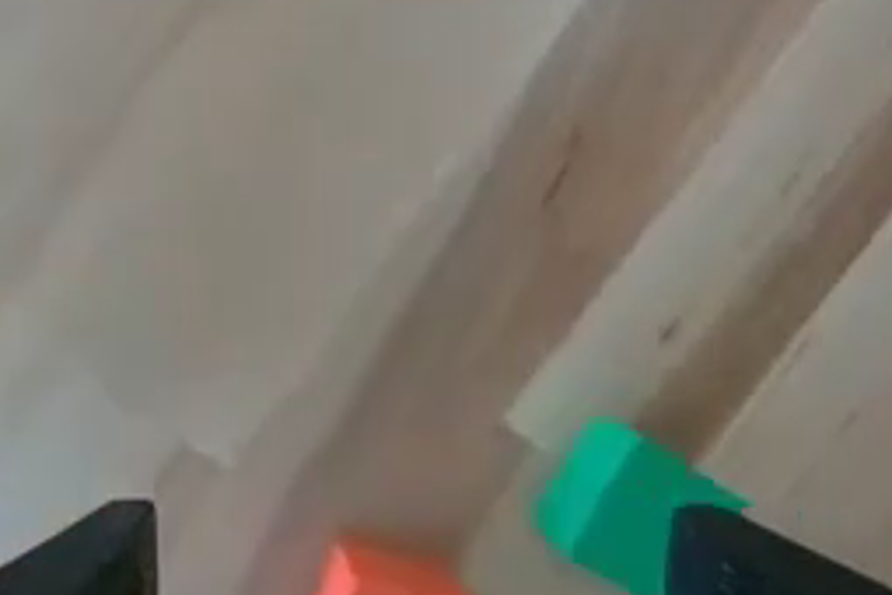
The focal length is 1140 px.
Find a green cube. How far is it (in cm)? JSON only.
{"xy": [627, 481], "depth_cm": 24.0}
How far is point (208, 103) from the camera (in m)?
0.255
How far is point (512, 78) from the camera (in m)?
0.259
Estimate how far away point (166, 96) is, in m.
0.255
